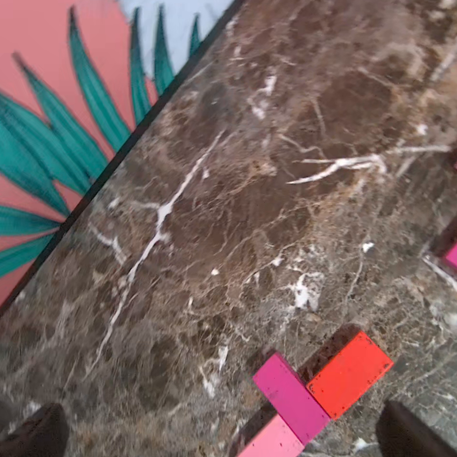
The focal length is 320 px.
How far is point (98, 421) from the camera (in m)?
0.332
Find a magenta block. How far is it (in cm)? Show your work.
Location: (277, 380)
Edge pixels: (276, 409), (305, 387)
Size in pixels = sqrt((305 - 276)**2 + (409 - 387)**2) = 36 px
True size ~ 2.9 cm
Depth = focal length * true size / size in pixels = 320 * 2.9 / 36 = 25.8 cm
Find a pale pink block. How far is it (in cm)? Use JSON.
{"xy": [274, 446], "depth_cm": 25.6}
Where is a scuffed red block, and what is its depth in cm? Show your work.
Location: (361, 364)
Edge pixels: (319, 404), (378, 346)
Size in pixels = sqrt((378 - 319)**2 + (404 - 346)**2) = 83 px
True size ~ 6.1 cm
Depth = focal length * true size / size in pixels = 320 * 6.1 / 83 = 23.5 cm
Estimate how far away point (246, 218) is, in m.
0.309
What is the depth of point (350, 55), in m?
0.298
